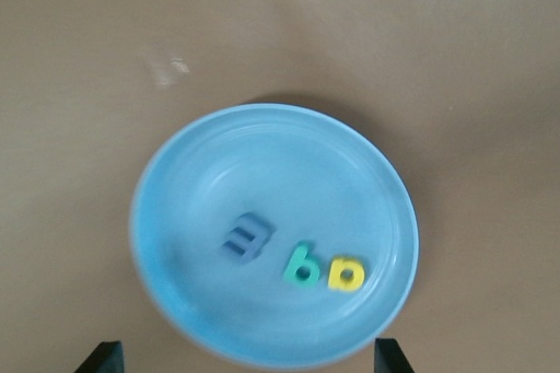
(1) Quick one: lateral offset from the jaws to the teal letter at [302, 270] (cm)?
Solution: right 2.8 cm
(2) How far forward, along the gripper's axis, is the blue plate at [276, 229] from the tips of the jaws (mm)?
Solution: 145 mm
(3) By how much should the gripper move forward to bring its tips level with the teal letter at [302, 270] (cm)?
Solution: 14.8 cm
